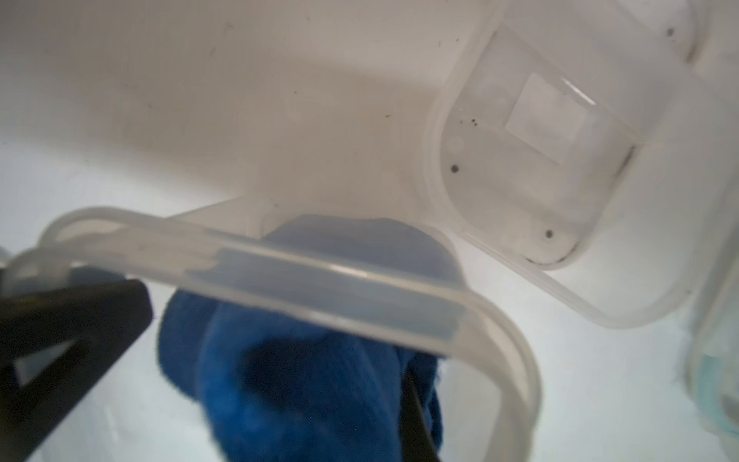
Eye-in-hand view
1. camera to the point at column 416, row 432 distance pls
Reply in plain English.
The point at column 416, row 432 has a depth from the camera of 6.3 cm.
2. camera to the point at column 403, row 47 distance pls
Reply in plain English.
The point at column 403, row 47 has a depth from the camera of 15.1 cm.
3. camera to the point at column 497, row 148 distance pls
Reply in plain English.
The point at column 497, row 148 has a depth from the camera of 16.4 cm.
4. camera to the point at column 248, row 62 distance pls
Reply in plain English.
The point at column 248, row 62 has a depth from the camera of 14.2 cm.
